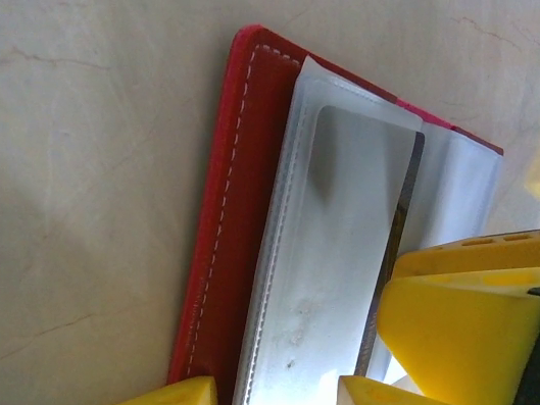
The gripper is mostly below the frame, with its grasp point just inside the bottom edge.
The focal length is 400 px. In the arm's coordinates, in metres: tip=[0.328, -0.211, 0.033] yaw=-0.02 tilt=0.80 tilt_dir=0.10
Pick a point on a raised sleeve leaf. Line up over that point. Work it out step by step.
Raised sleeve leaf: at (330, 255)
Going straight down, the gripper lands at: (266, 391)
Offset right in the picture ≈ 0.020 m
Offset up in the picture ≈ 0.029 m
Picture right, in the arm's axes = (cos(yaw), sin(yaw)) = (cos(-0.02), sin(-0.02)) = (1.000, -0.020)
Picture up, in the arm's axes = (-sin(yaw), cos(yaw)) = (0.020, 1.000)
Move = offset right * picture right + offset up * picture up = 0.020 * (1.000, -0.020) + 0.029 * (0.020, 1.000) = (0.021, 0.029) m
New position = tip + move = (0.328, -0.211) + (0.021, 0.029) = (0.349, -0.182) m
Length of the move = sqrt(0.021^2 + 0.029^2) = 0.036 m
Lined up before moving (within 0.02 m)? 0.036 >= 0.02, so no
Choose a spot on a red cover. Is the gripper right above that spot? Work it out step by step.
Red cover: at (226, 204)
Going straight down, the gripper lands at: (266, 391)
Offset right in the picture ≈ -0.006 m
Offset up in the picture ≈ 0.046 m
Picture right, in the arm's axes = (cos(yaw), sin(yaw)) = (cos(-0.02), sin(-0.02)) = (1.000, -0.020)
Picture up, in the arm's axes = (-sin(yaw), cos(yaw)) = (0.020, 1.000)
Move = offset right * picture right + offset up * picture up = -0.006 * (1.000, -0.020) + 0.046 * (0.020, 1.000) = (-0.005, 0.046) m
New position = tip + move = (0.328, -0.211) + (-0.005, 0.046) = (0.323, -0.165) m
Length of the move = sqrt((-0.005)^2 + 0.046^2) = 0.046 m
Lined up (within 0.02 m)? 0.046 >= 0.02, so no
